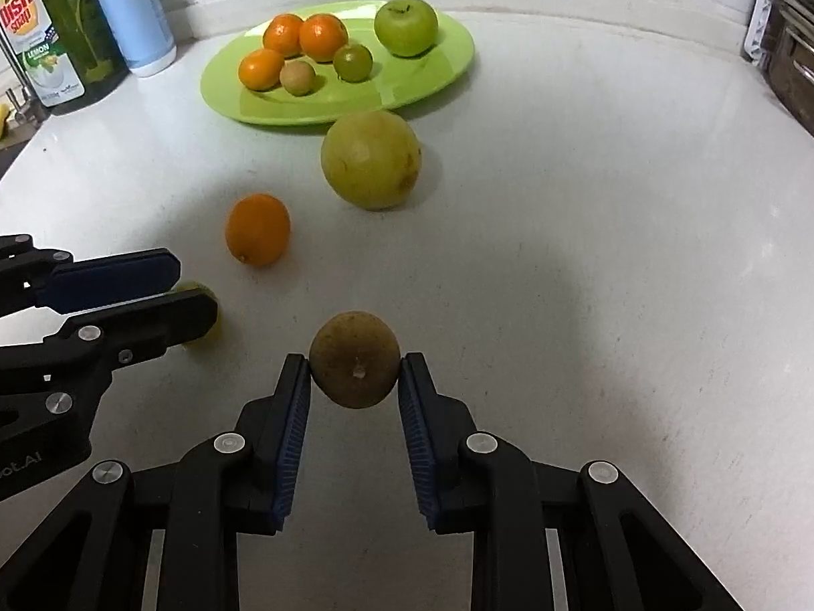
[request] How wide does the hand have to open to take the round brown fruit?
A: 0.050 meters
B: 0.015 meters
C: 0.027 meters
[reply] C
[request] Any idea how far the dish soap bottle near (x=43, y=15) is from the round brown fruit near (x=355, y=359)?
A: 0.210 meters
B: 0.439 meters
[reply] B
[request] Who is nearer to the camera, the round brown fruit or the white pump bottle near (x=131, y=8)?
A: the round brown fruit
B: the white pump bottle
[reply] A
